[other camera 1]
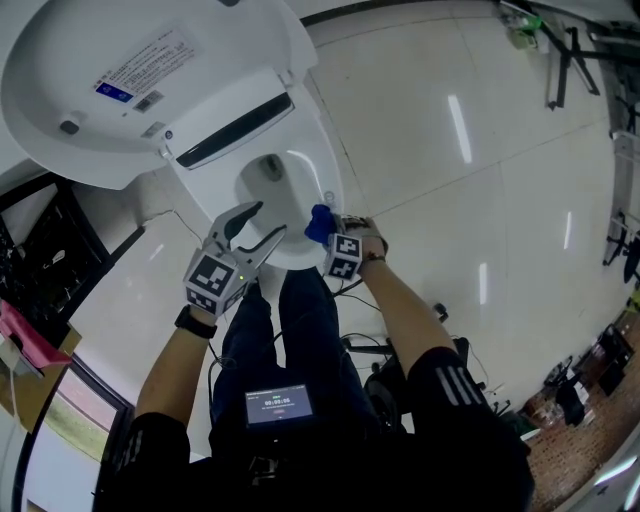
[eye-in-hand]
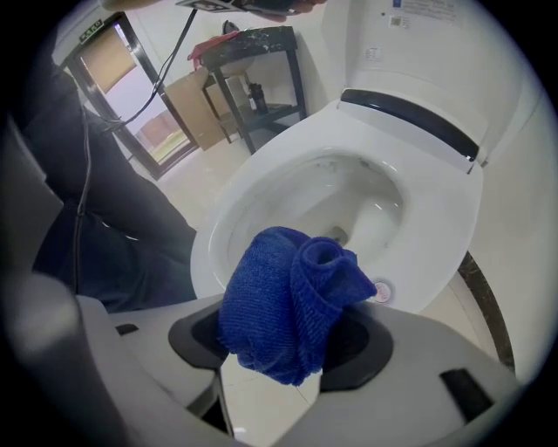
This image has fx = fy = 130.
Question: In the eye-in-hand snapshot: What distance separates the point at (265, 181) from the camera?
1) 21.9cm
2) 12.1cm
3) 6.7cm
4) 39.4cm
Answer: 1

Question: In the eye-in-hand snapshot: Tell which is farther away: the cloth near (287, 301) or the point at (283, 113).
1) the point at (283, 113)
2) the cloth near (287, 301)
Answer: 1

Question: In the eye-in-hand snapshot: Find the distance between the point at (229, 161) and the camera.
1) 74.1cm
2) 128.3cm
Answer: 2

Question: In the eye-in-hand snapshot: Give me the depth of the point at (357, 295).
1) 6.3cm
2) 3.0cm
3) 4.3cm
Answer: 1

